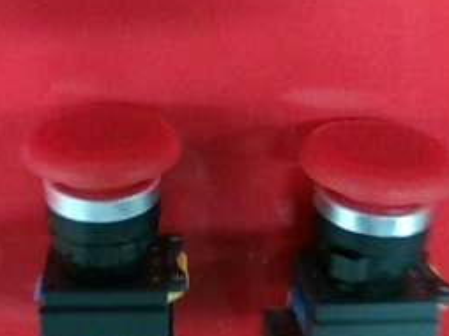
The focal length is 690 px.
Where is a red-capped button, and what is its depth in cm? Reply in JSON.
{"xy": [91, 145], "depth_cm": 17.3}
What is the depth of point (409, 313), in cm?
17.2
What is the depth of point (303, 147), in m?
0.186
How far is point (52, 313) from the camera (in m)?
0.170
